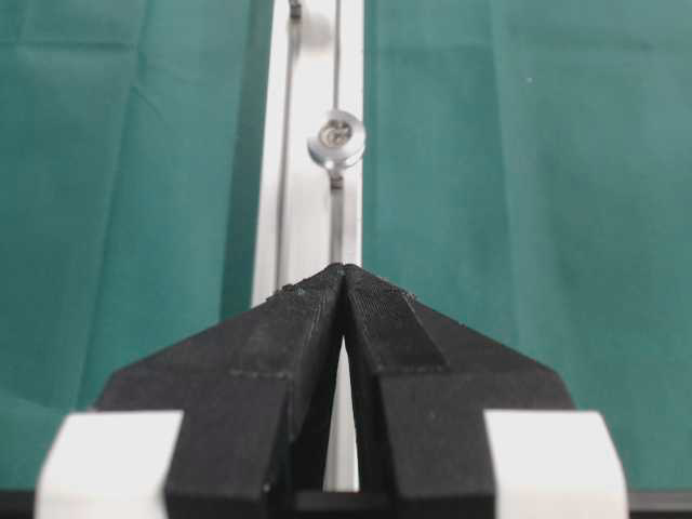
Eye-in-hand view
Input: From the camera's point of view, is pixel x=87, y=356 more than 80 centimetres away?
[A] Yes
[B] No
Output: B
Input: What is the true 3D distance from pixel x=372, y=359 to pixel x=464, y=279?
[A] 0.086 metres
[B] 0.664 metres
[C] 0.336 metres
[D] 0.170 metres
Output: C
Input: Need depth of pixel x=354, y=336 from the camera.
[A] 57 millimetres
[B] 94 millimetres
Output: B
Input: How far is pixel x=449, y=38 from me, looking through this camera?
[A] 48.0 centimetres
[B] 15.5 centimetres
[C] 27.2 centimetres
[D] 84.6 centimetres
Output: A
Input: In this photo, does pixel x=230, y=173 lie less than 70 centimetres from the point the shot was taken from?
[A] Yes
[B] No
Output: A
